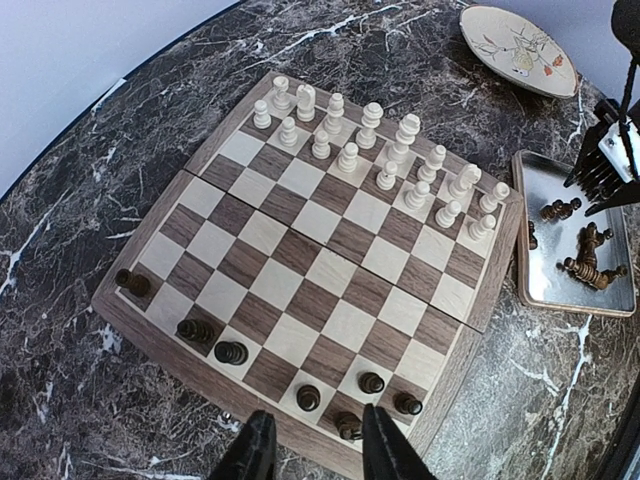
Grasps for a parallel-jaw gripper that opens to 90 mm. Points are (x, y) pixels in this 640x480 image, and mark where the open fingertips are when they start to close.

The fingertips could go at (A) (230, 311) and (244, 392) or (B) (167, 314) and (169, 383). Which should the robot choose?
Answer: A

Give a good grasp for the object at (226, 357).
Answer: [[233, 376], [236, 326]]

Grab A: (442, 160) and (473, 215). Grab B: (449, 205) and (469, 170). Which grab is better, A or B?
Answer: B

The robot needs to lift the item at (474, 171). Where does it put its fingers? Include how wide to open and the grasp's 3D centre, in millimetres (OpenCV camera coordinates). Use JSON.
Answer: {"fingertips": [[443, 175], [476, 196]], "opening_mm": 34, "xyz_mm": [128, -47, 274]}

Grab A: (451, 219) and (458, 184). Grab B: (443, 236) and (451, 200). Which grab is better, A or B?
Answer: B

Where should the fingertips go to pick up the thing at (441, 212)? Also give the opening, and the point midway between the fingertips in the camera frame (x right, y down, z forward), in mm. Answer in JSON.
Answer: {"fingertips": [[433, 200], [460, 230]], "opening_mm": 34, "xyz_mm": [111, -21, 267]}

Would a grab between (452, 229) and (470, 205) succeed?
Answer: No

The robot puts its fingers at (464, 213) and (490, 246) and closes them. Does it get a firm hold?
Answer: Yes

